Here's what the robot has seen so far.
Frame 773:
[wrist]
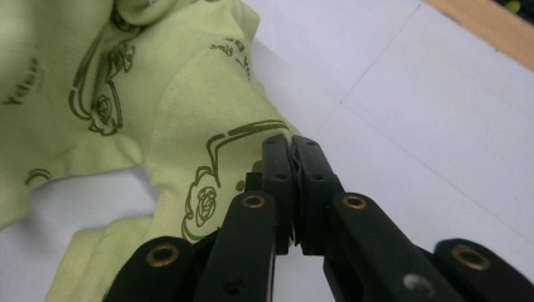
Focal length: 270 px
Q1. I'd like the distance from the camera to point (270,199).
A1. 7.4 cm

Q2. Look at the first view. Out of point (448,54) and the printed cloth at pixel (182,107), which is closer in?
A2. The printed cloth at pixel (182,107)

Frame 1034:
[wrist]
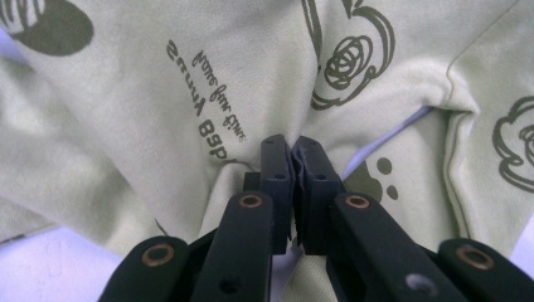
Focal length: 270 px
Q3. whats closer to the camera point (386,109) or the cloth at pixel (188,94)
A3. The cloth at pixel (188,94)

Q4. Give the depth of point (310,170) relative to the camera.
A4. 8.3 cm

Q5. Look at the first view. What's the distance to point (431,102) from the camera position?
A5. 21.5 cm

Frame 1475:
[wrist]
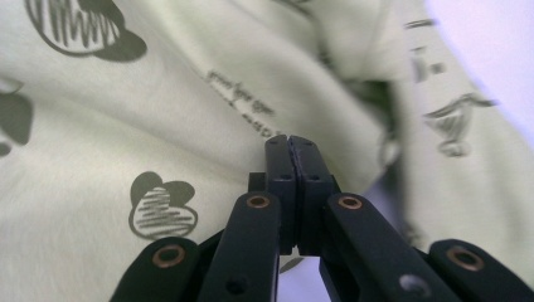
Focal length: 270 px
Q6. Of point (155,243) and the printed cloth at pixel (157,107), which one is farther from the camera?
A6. The printed cloth at pixel (157,107)

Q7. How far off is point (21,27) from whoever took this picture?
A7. 10.2 cm

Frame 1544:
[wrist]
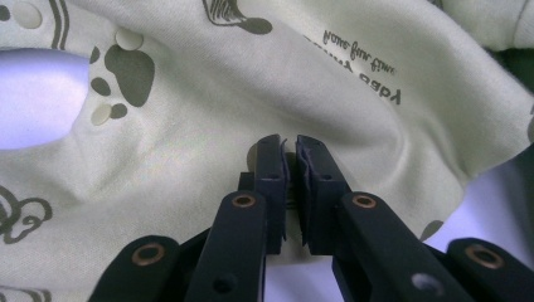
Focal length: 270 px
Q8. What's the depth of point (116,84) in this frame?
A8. 10.5 cm

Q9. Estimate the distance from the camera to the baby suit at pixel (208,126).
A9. 11.2 cm

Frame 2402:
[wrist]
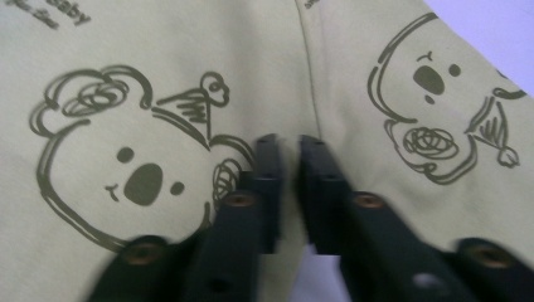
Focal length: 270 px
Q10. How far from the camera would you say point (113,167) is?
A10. 9.7 cm

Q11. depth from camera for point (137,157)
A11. 9.9 cm

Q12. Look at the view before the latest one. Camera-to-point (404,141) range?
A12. 12.5 cm

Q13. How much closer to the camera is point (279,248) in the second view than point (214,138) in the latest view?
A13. 2.9 cm

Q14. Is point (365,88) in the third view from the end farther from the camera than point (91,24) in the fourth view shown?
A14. Yep

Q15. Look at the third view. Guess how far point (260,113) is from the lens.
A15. 11.9 cm

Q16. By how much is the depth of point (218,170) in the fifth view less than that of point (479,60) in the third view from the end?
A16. 5.3 cm

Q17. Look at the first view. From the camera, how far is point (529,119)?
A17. 22.4 cm

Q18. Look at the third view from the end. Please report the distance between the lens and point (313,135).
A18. 12.1 cm

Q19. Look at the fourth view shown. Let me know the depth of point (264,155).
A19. 9.2 cm

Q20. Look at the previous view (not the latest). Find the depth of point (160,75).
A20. 10.8 cm

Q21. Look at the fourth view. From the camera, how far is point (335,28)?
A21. 12.0 cm

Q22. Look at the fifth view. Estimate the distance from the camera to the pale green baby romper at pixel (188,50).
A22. 11.6 cm

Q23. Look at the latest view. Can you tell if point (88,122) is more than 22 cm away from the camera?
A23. Nope

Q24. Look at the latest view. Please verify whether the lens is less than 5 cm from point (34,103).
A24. Nope

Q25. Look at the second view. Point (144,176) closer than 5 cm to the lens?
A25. Nope

